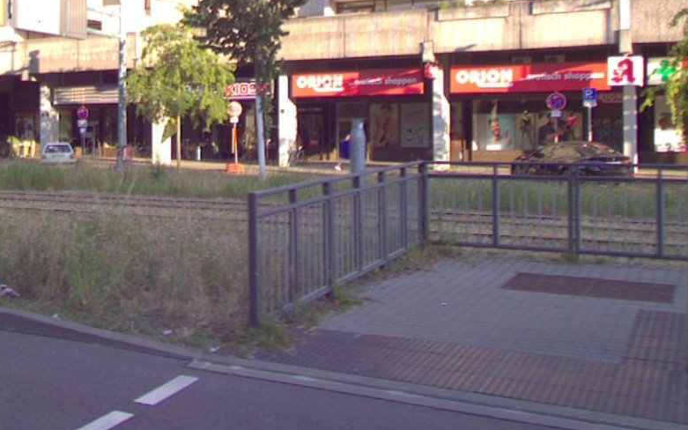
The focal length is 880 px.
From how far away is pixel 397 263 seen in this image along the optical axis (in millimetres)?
8442

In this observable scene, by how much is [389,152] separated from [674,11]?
15272 mm

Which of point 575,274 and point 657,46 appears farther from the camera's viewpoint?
point 657,46

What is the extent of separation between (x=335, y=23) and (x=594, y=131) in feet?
41.3

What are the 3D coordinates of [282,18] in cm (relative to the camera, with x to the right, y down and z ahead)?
(-140, -439, 2015)

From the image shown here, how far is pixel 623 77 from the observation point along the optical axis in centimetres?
3474

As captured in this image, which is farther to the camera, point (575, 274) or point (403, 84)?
point (403, 84)

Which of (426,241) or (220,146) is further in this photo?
(220,146)

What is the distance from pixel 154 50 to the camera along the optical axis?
35.2 meters

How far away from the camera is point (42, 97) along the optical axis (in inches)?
1825

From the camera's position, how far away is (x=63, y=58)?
43.9 metres

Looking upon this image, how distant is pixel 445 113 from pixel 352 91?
411 centimetres

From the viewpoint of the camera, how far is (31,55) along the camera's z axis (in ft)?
147

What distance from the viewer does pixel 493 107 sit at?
48.3 meters

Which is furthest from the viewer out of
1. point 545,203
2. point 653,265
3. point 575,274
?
point 545,203

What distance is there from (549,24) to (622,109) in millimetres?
7867

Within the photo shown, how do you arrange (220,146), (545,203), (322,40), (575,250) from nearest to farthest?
1. (575,250)
2. (545,203)
3. (322,40)
4. (220,146)

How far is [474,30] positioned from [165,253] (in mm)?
30540

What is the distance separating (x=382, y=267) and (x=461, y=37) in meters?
30.0

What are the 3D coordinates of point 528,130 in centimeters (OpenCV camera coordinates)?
(837, -391, 4380)

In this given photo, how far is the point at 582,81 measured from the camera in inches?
1456

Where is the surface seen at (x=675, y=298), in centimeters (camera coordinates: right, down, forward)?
(254, 60, 780)

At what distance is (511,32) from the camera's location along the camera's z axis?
36218 millimetres
